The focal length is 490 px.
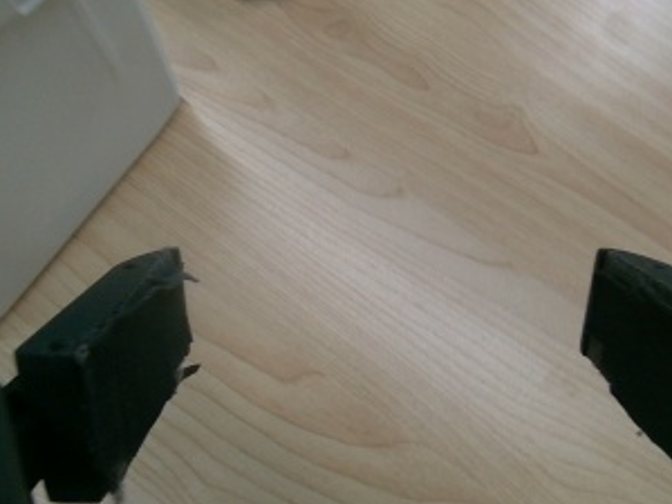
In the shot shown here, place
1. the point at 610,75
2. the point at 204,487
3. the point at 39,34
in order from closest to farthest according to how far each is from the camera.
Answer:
the point at 39,34 → the point at 204,487 → the point at 610,75

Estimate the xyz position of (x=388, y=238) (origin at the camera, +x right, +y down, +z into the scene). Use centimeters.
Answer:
(2.6, -0.7, 23.7)

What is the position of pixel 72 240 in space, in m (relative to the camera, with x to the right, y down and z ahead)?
(-0.123, -0.005, 0.228)

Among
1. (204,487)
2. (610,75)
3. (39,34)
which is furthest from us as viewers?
(610,75)

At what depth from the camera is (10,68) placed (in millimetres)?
141

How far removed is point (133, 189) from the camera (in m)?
0.235

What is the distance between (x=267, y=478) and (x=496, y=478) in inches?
4.01

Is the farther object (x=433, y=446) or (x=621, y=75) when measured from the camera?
(x=621, y=75)

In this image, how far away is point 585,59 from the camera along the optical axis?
0.266 metres

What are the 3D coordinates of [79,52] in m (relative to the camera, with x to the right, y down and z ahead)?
(-0.085, -0.066, 0.161)

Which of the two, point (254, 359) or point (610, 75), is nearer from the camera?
point (254, 359)

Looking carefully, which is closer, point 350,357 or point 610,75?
point 350,357

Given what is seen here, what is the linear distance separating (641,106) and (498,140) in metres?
0.087

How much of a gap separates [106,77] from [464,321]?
0.601 feet

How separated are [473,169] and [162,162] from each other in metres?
0.156

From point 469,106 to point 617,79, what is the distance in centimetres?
8.8

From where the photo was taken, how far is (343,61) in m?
0.256

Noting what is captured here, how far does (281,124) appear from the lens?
246mm

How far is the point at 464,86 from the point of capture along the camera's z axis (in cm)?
25.7

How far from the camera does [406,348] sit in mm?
227

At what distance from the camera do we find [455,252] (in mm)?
238

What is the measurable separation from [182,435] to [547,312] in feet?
0.587

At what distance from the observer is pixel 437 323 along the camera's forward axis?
230mm
